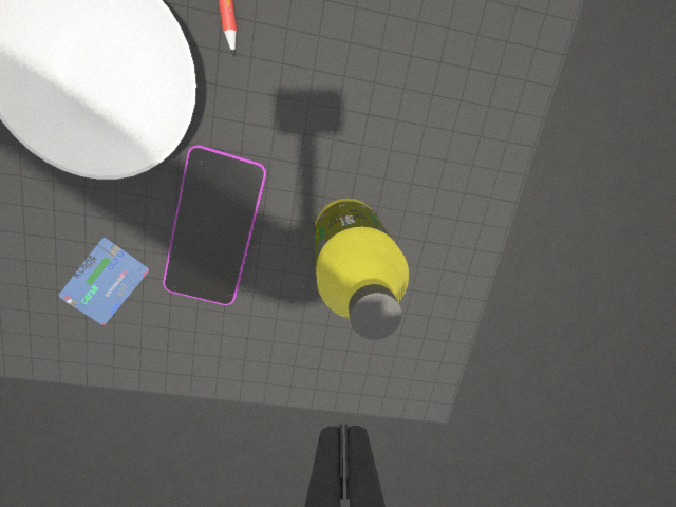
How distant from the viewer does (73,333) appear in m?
0.429

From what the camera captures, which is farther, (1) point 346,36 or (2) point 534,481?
(2) point 534,481

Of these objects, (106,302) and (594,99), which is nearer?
(106,302)

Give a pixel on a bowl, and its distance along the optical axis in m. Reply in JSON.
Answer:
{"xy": [95, 82], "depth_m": 0.351}

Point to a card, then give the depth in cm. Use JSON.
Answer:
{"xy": [104, 281], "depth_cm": 41.2}

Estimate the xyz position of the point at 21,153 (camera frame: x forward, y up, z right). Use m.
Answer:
(0.369, 0.093, -0.294)

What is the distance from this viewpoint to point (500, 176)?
16.00 inches

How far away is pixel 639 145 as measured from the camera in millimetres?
1216

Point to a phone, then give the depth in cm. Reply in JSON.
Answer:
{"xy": [213, 224], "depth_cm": 39.4}

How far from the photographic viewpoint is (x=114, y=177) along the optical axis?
1.114 ft

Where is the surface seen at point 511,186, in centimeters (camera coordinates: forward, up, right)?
(41.0, 6.9, 17.9)

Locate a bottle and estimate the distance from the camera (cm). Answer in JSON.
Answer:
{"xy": [359, 268], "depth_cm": 25.3}

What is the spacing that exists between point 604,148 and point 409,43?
1.140 metres

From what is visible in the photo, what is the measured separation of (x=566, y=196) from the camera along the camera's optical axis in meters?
1.253

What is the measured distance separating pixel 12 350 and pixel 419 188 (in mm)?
469

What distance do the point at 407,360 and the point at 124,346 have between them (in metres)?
0.319

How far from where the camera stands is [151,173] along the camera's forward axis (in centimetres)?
38.3

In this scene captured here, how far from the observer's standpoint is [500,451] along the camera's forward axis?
1564 millimetres

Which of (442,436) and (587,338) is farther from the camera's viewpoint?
(442,436)

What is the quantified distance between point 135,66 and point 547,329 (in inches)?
57.49

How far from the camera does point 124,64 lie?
1.143 feet
